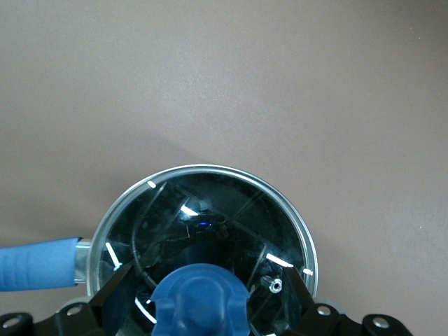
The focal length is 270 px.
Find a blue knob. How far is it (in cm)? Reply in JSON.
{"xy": [199, 300], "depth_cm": 15.5}
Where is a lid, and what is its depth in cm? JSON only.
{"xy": [198, 213], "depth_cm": 21.0}
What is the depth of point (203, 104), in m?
0.28
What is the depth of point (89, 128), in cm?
27.4
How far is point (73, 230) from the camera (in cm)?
28.0
